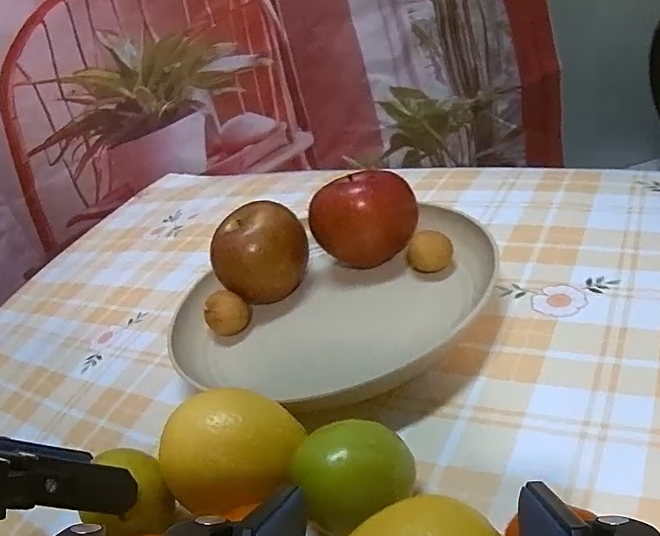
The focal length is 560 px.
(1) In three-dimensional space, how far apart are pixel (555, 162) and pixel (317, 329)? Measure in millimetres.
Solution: 899 mm or so.
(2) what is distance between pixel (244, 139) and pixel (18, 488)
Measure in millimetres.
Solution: Around 706 mm.
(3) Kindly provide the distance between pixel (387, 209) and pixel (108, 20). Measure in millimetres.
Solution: Close to 552 mm.
